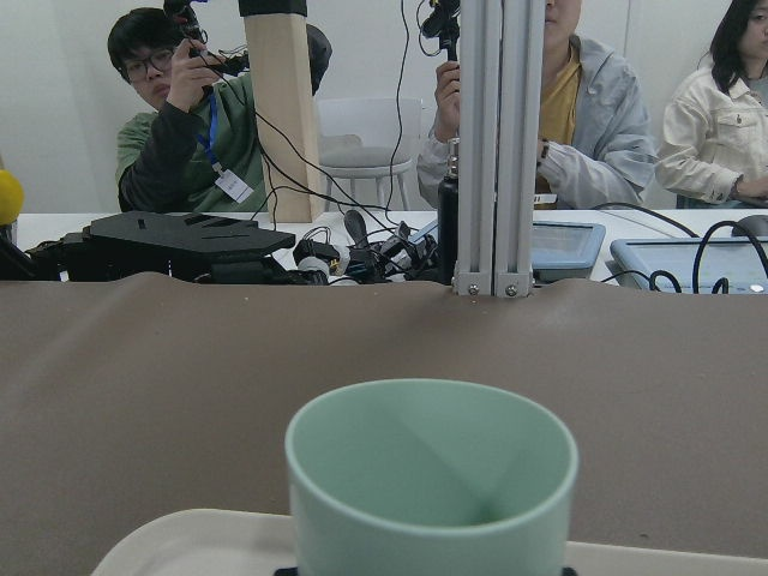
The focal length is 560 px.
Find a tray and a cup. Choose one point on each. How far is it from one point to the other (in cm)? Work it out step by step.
Tray: at (190, 543), depth ≈ 25.8 cm
Cup: at (420, 477), depth ≈ 18.5 cm
Difference across the image ≈ 11.6 cm
Depth difference = 25.8 − 18.5 = 7.3 cm
Straight-line distance = √(difference across the image² + depth difference²) = √(11.6² + 7.3²) = 13.7 cm
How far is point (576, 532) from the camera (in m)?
0.26
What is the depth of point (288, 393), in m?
0.38
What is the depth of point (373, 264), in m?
0.77
